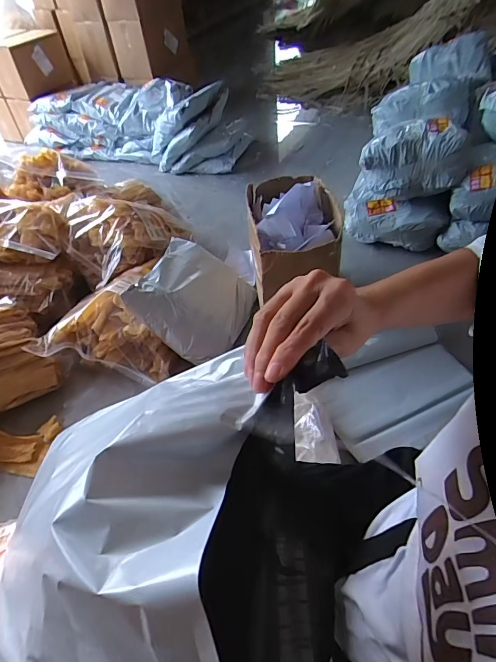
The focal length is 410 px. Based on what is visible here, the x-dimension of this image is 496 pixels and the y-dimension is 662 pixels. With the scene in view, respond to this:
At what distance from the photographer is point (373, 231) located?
1.352 meters

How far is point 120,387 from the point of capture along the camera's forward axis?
104.4 cm

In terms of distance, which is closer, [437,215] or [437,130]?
[437,130]

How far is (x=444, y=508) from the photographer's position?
0.297 meters

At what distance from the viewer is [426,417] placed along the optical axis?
3.033 ft

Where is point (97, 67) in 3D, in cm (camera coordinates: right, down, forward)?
(-82.3, -144.3, 226.6)

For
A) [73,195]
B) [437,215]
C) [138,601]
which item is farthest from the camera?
[73,195]

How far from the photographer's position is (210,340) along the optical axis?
104.1 centimetres

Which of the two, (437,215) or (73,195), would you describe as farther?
(73,195)

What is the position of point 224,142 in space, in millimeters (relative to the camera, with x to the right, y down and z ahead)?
(-105, -828, 1820)

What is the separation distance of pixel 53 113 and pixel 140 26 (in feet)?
1.937

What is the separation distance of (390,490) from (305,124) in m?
2.180

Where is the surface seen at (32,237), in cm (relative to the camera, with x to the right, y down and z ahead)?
(-59.7, -25.8, 114.9)

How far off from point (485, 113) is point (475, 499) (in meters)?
1.469

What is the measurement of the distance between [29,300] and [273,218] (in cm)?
73.1

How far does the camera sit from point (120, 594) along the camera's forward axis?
0.647 feet

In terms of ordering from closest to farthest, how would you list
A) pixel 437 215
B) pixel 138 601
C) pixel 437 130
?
1. pixel 138 601
2. pixel 437 130
3. pixel 437 215

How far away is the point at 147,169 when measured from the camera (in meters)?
1.966

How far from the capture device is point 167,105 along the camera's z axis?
1915 mm

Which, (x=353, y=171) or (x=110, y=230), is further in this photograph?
(x=353, y=171)

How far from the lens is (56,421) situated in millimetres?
1024

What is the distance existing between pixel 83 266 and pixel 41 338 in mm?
267

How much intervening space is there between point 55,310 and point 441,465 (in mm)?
1132
